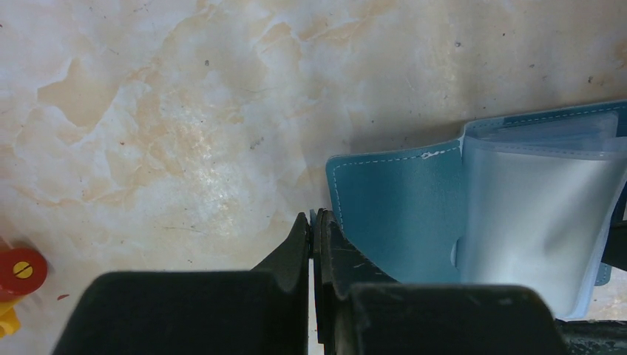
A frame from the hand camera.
- Tell me which of the surface at (238, 339) and the surface at (417, 231) is more distant from the lens.
- the surface at (417, 231)
- Which is nearer to us in this shot, the surface at (194, 242) or the surface at (200, 35)?
- the surface at (200, 35)
- Determine the distance from the surface at (582, 257) to the surface at (200, 35).
- 20.2 centimetres
- Please report the distance between the lens and the surface at (323, 115).
- 15.7 centimetres
- What distance is the surface at (582, 257) from the camera at?
- 14.2 centimetres
